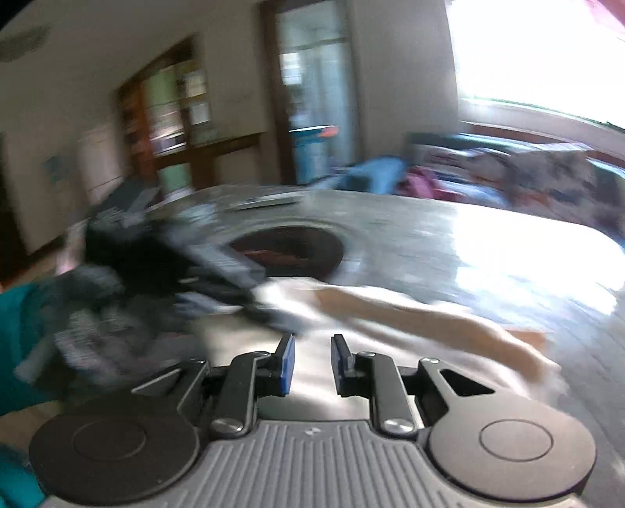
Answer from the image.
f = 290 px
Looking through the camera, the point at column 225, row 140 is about 92.0 inches away.
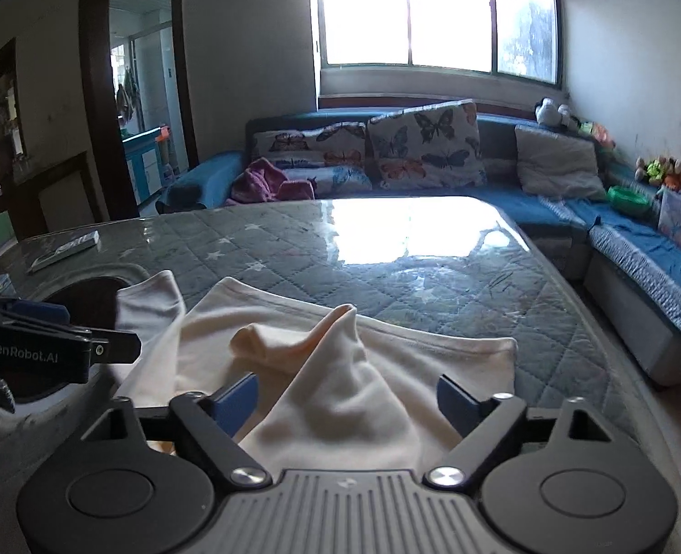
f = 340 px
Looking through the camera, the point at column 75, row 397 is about 8.6 inches away.
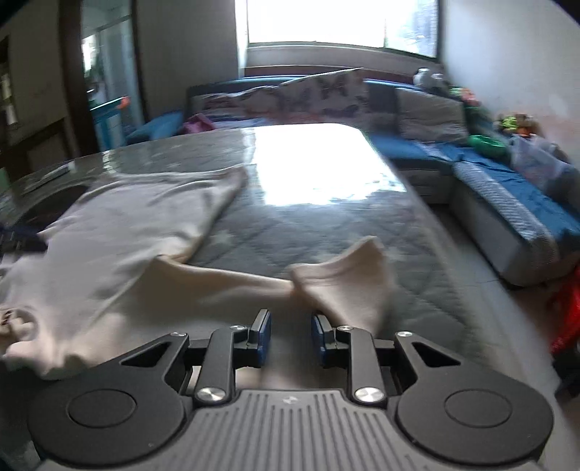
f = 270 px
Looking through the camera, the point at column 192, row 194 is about 12.3 inches away.
